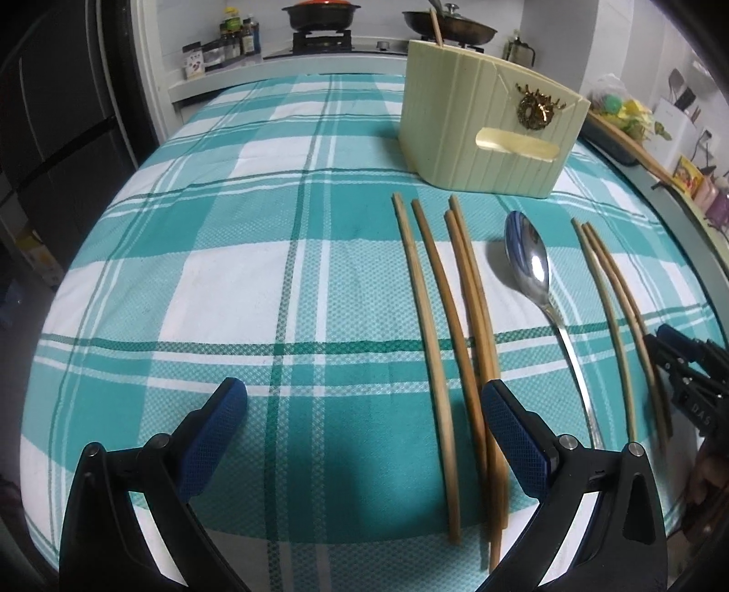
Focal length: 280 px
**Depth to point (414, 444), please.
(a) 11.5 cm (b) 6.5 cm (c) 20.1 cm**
(a)

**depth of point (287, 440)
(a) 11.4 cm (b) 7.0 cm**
(a)

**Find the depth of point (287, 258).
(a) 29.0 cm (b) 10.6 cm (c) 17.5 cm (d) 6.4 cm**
(c)

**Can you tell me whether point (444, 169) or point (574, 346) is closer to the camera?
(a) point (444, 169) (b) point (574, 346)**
(b)

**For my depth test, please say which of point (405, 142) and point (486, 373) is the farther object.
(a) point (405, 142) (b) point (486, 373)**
(a)

